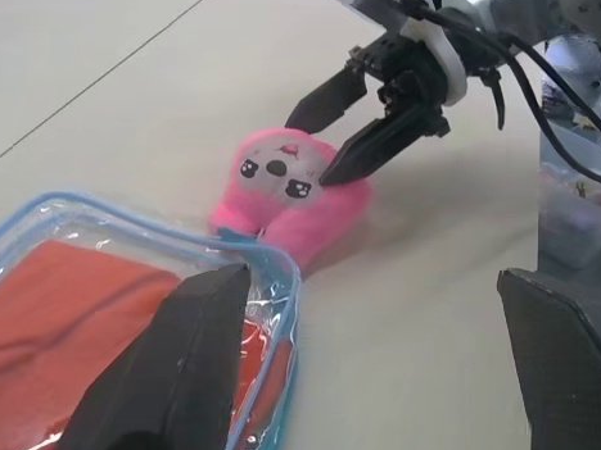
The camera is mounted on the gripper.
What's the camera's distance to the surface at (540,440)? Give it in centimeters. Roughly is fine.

8 cm from the camera.

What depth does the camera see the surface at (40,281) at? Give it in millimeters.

It's 280 mm away.

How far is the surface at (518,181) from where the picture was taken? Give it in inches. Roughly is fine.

Approximately 15 in.

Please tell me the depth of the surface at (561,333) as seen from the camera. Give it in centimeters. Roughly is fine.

The camera is 7 cm from the surface at (561,333).

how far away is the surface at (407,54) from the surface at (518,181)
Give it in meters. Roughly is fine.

About 0.14 m apart.

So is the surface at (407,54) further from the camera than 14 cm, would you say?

Yep

